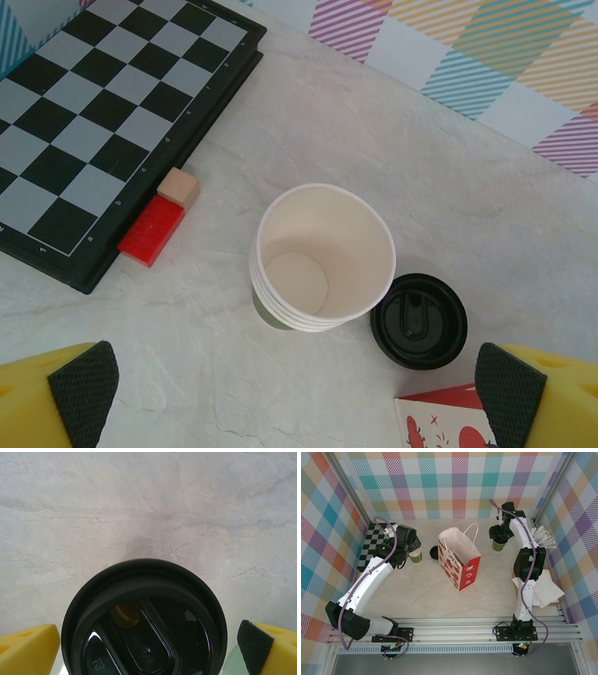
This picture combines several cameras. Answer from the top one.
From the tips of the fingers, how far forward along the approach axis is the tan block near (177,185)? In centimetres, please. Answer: 27.0 cm
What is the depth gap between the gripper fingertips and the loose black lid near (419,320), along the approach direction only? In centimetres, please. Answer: 21.7 cm
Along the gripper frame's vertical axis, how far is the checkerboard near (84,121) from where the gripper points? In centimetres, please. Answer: Up 0.8 cm
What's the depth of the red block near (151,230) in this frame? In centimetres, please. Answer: 34.6 cm
